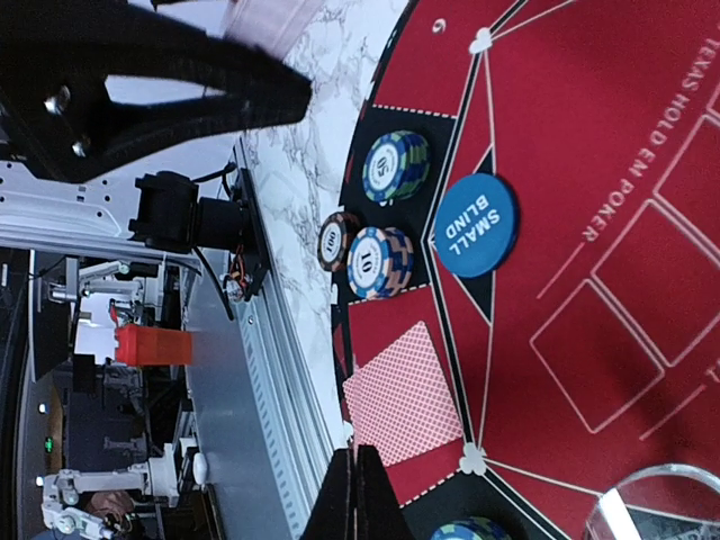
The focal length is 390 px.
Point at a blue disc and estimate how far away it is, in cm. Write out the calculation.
Location: (478, 214)
Endpoints: (470, 277), (483, 173)
Apparent span = sqrt((483 - 470)**2 + (277 - 173)**2) = 105 px
True span ~ 4.8 cm
Depth = focal length * true span / apparent span = 390 * 4.8 / 105 = 17.8 cm
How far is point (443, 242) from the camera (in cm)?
18.5
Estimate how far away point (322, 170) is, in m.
0.319
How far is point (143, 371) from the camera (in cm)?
283.4
